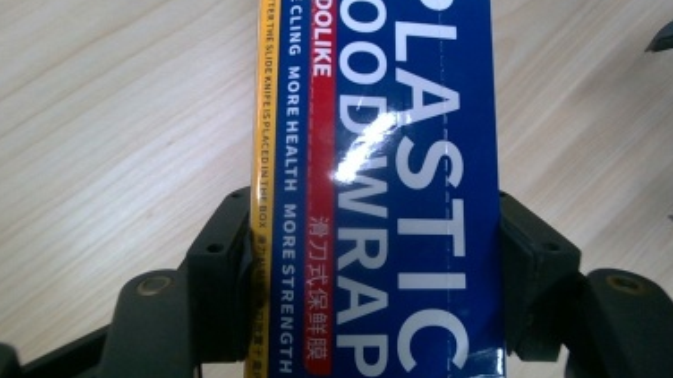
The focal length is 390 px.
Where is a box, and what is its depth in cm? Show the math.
Position in the image: (376, 330)
Opposite edges: (253, 188), (496, 188)
Size in the image = 496 - 253 = 243 px
Actual size: about 5.4 cm
Depth = focal length * actual size / size in the image = 390 * 5.4 / 243 = 8.7 cm
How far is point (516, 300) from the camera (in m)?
0.08
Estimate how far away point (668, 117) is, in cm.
25.9
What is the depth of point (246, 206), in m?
0.09
